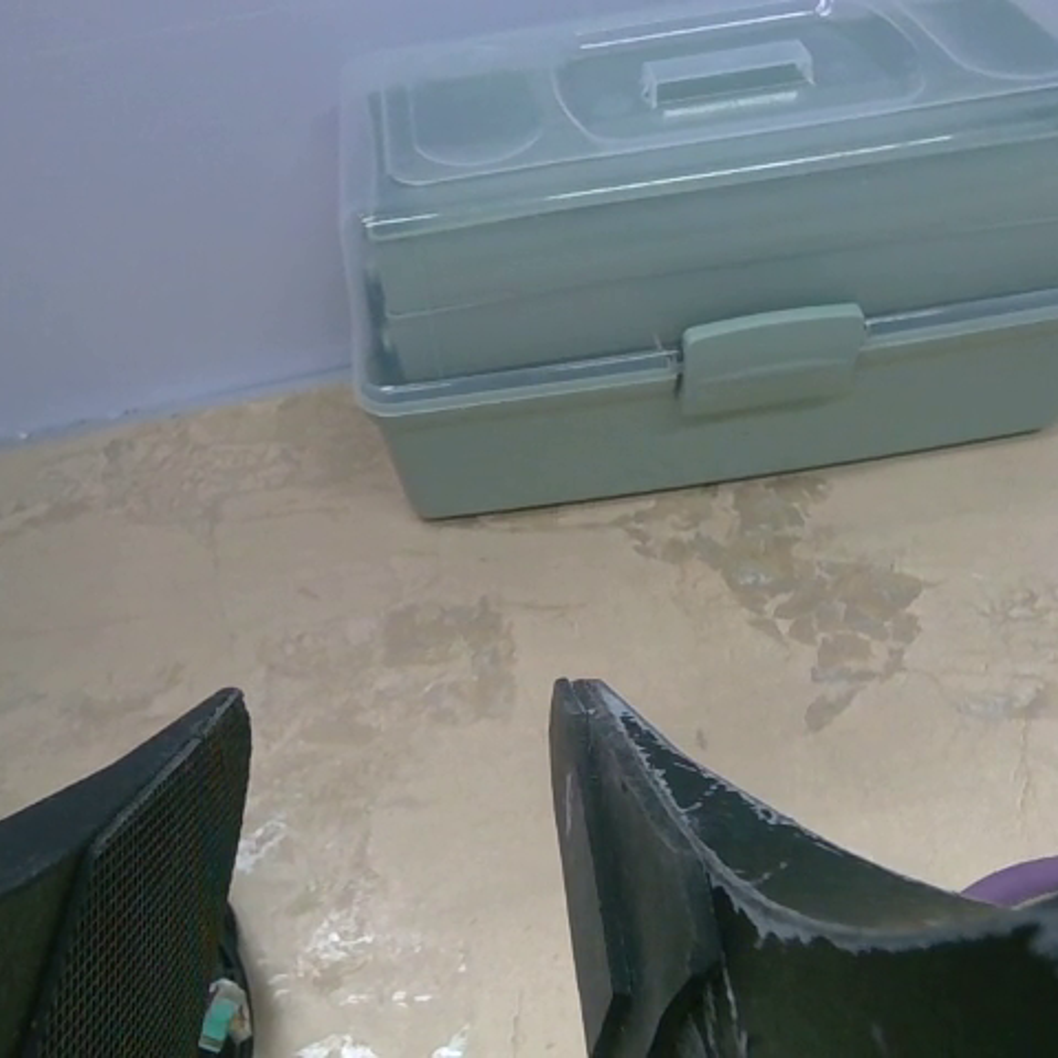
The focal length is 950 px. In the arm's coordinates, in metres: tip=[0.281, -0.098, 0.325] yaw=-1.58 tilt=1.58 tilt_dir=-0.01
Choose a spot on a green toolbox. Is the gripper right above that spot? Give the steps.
Green toolbox: pixel (750, 263)
Where the gripper would land: below the picture
Error right in the picture ≈ 0.132 m
Error up in the picture ≈ 0.332 m
Picture right, in the arm's axes = (cos(yaw), sin(yaw)) = (cos(-1.58), sin(-1.58)) = (-0.009, -1.000)
Picture up, in the arm's axes = (-sin(yaw), cos(yaw)) = (1.000, -0.009)
Move = error right × picture right + error up × picture up = 0.132 × (-0.009, -1.000) + 0.332 × (1.000, -0.009) = (0.331, -0.135) m
New position = tip + move = (0.281, -0.098) + (0.331, -0.135) = (0.612, -0.233) m
Length of the move = √(0.331² + (-0.135)²) = 0.357 m
Lined up (within 0.02 m)? 0.357 ≥ 0.02, so no
